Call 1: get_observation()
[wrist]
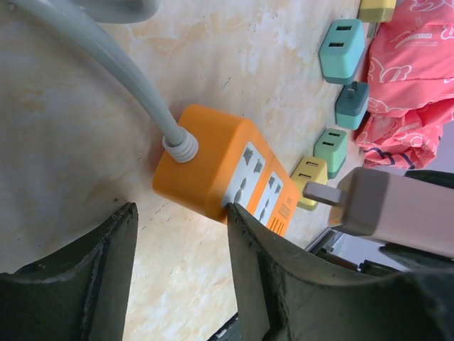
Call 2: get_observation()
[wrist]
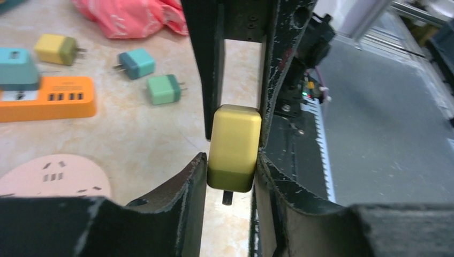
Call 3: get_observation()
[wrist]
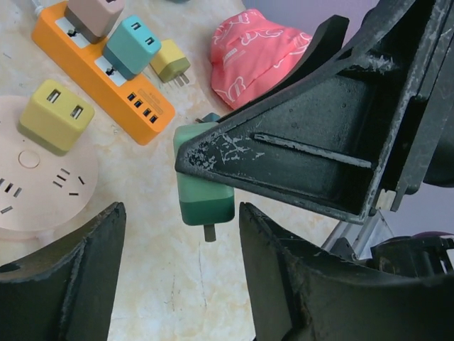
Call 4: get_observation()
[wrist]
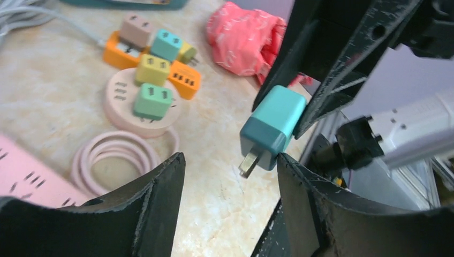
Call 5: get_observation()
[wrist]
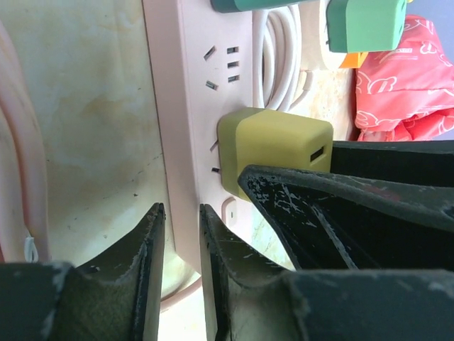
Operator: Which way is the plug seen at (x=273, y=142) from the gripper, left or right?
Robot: Right.
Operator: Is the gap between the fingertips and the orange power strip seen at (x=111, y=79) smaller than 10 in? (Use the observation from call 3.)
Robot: Yes.
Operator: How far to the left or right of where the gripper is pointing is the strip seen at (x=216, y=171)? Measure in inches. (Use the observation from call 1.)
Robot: 0.6 in to the right.
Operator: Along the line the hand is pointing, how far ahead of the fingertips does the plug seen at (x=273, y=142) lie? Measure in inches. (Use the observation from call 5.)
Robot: Approximately 0.3 in.
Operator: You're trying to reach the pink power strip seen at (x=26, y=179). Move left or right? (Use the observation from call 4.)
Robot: Left.
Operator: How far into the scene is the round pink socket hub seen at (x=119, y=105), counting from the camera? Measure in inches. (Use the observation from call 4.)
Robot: Approximately 12.2 in.
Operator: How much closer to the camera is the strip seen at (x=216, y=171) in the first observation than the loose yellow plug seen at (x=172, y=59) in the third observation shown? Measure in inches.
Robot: 9.7 in.
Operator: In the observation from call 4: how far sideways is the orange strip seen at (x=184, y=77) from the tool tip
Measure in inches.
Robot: 3.2 in to the left.
